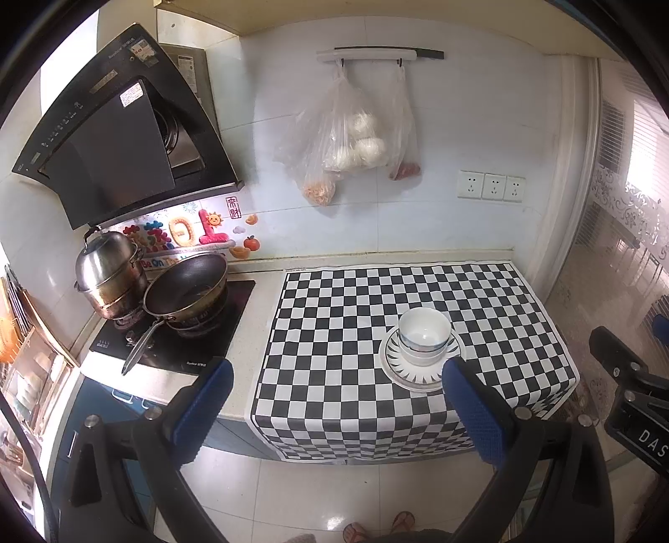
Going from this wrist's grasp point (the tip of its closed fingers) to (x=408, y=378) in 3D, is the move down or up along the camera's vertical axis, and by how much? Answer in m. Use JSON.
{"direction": "down", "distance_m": 0.172}

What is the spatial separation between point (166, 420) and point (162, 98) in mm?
626

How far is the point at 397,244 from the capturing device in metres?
0.842

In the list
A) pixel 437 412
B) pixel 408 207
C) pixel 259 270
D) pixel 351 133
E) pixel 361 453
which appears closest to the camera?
pixel 437 412

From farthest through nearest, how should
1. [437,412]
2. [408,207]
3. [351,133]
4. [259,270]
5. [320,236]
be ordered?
[259,270]
[320,236]
[408,207]
[351,133]
[437,412]

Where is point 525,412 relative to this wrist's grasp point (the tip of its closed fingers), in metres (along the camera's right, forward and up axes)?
(0.070, -0.066, -0.013)

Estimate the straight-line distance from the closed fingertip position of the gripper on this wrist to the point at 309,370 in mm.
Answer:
491

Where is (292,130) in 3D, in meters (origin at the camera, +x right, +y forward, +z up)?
(-0.105, 0.556, 0.384)

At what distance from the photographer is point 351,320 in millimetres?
695

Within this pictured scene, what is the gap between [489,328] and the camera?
60.9 cm

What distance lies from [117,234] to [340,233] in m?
0.826

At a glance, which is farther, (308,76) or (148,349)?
(148,349)

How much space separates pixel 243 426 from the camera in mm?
530

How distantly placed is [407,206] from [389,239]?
0.134m

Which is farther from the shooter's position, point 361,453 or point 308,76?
point 361,453

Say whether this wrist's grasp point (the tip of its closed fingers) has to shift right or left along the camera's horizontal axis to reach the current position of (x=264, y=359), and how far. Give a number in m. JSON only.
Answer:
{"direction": "left", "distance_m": 0.180}

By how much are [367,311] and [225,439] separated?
0.644m

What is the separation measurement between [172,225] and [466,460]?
1.637 m

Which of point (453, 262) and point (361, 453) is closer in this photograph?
point (361, 453)

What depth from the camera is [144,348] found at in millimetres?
467

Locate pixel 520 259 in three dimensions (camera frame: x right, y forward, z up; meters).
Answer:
(0.710, 0.792, 0.090)

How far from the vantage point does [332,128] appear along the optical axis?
0.515m

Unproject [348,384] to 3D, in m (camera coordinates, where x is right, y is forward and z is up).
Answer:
(0.031, 0.546, -0.230)

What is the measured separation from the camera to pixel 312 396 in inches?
20.88

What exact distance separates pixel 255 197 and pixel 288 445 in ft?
2.400

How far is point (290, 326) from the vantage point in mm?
702

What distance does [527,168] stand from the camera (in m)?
0.598
